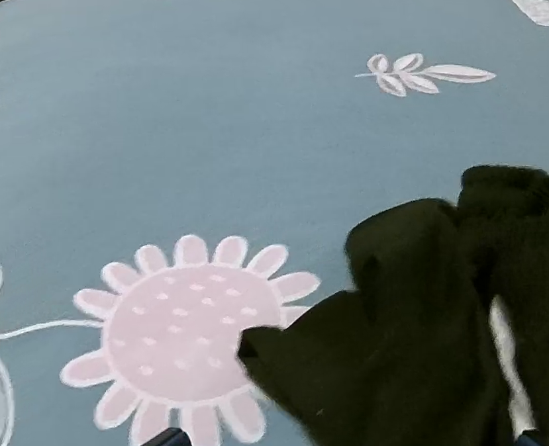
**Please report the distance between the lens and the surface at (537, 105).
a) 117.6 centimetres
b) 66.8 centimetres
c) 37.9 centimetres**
c)

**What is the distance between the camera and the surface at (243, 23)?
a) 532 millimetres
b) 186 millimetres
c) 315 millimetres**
a)

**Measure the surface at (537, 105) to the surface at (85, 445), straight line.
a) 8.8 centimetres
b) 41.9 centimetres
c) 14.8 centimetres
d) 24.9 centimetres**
b)

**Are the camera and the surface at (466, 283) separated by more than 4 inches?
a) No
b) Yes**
b)

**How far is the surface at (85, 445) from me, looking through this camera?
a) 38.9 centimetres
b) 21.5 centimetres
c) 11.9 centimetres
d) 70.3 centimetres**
b)

